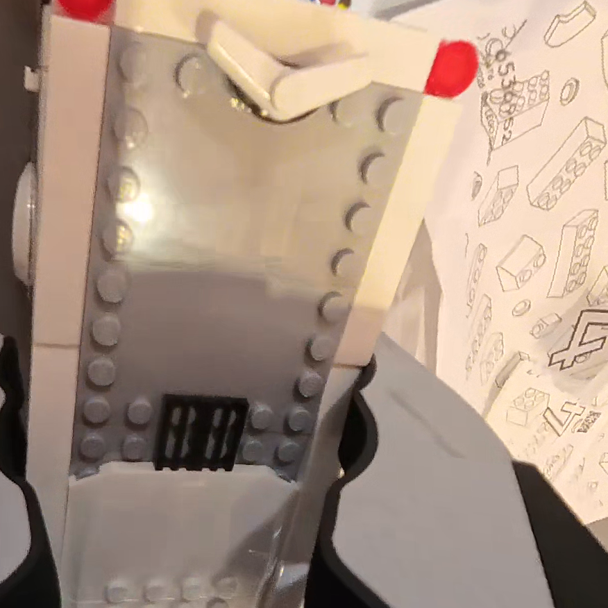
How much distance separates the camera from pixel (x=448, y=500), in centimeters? 8.4 cm.
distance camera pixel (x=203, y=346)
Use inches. 3.8 in.
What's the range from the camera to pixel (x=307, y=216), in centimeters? 9.6 cm.
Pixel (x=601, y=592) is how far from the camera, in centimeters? 7.3 cm.
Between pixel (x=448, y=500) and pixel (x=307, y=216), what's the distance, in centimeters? 4.9 cm.
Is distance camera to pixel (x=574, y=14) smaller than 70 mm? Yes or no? No.
